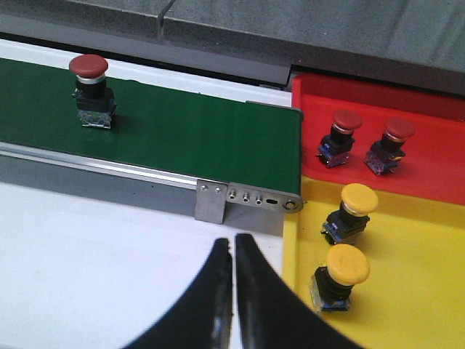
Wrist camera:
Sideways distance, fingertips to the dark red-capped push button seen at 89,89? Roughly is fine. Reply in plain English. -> Lining my fingers up with the dark red-capped push button seen at 89,89 takes a sideways move of 15 centimetres to the left.
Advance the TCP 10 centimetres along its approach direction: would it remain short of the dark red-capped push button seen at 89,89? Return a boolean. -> true
